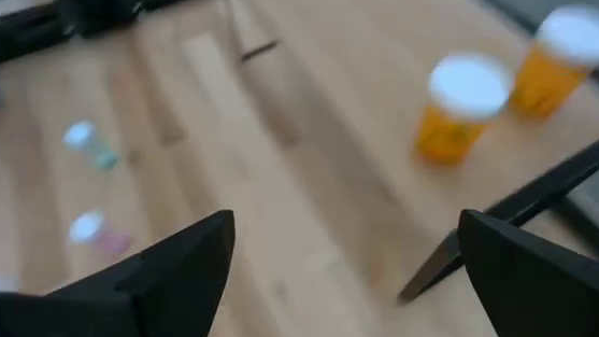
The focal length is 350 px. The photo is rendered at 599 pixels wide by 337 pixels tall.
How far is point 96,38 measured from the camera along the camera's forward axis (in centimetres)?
57.8

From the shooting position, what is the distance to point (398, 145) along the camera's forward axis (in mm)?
257

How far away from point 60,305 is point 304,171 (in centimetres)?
38.0

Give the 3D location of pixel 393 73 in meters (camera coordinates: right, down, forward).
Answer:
(0.080, -0.081, 0.294)

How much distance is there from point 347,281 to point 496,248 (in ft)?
0.94

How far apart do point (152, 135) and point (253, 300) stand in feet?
0.85

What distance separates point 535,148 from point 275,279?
26.2 centimetres

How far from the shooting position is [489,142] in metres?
0.25

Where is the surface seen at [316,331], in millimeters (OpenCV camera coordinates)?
(17, 155, 332)

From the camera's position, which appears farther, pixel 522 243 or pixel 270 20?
pixel 270 20

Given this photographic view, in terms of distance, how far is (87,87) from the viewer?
0.52 m

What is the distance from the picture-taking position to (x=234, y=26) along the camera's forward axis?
0.57m

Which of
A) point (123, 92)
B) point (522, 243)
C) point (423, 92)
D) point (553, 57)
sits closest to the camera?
point (522, 243)

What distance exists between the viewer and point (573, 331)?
0.204 ft

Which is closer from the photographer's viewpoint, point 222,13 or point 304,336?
point 304,336

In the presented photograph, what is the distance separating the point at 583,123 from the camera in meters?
0.26

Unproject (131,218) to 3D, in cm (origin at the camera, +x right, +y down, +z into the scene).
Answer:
(-19.2, 5.7, 40.8)

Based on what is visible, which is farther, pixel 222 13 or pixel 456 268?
pixel 222 13

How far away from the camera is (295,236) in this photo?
1.253 feet

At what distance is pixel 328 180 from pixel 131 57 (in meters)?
0.37

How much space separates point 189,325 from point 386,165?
19.6 centimetres

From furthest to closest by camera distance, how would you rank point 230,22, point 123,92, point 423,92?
point 230,22 > point 123,92 > point 423,92

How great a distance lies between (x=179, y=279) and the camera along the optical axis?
74 mm
